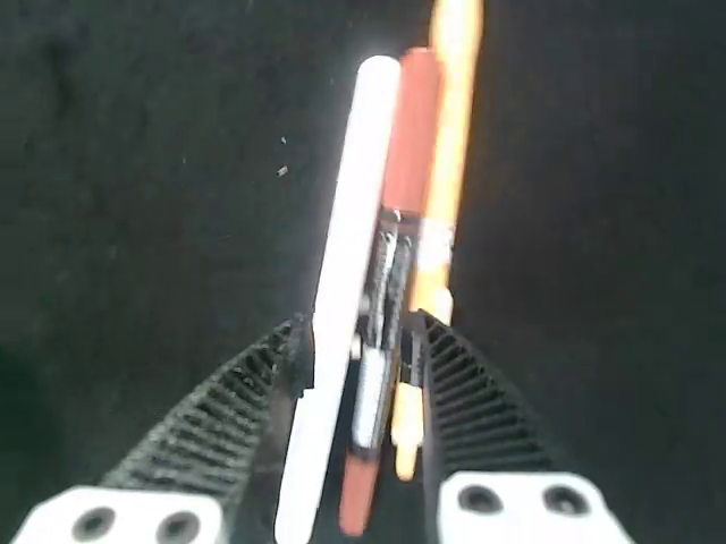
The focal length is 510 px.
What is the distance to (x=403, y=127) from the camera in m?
0.137

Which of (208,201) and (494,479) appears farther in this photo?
(208,201)

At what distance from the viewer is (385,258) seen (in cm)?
14.4

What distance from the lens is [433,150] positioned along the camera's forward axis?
0.141 metres

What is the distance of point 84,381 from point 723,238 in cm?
19.9

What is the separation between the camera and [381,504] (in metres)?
0.171

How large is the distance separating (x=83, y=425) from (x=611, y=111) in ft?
0.603

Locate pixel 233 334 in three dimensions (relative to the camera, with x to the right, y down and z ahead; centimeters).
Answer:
(-3.7, 2.1, 15.6)

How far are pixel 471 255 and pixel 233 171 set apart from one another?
0.244 feet

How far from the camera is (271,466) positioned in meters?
0.098

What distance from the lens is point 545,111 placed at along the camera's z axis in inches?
5.84

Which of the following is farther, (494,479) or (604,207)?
(604,207)

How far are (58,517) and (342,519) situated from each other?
0.350 ft

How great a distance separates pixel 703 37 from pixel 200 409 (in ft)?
0.544

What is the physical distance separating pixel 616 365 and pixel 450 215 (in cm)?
7.4

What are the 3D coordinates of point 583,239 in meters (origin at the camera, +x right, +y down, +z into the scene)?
(0.069, -0.008, 0.156)

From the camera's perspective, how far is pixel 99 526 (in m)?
0.075

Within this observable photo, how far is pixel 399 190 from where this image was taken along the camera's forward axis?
0.139 m

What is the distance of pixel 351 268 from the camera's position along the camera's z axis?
0.144 meters

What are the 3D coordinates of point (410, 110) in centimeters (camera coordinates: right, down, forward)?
(1.4, -4.1, 13.6)
